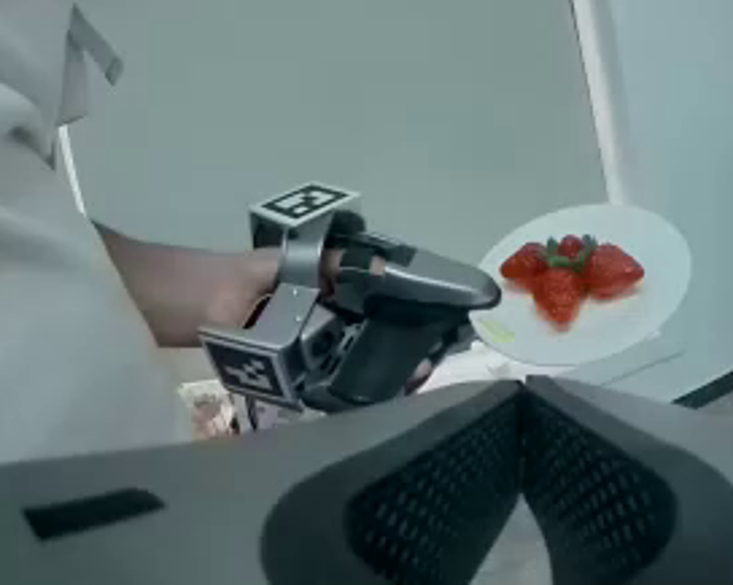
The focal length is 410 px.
The spot at pixel (278, 28) and the spot at pixel (222, 324) differ in depth, and the closer of them is the spot at pixel (222, 324).
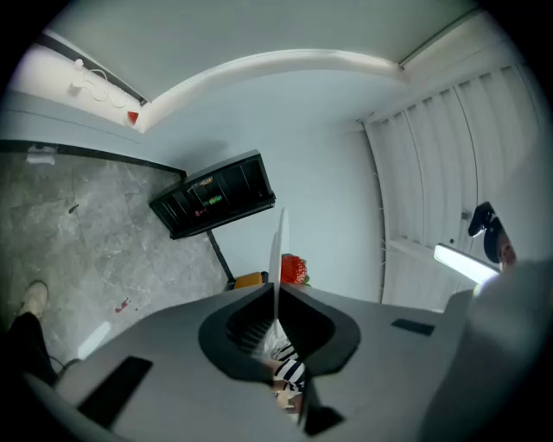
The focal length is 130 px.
The spot at pixel (208, 179) and the spot at pixel (248, 245) differ in depth, and the closer of them is the spot at pixel (208, 179).
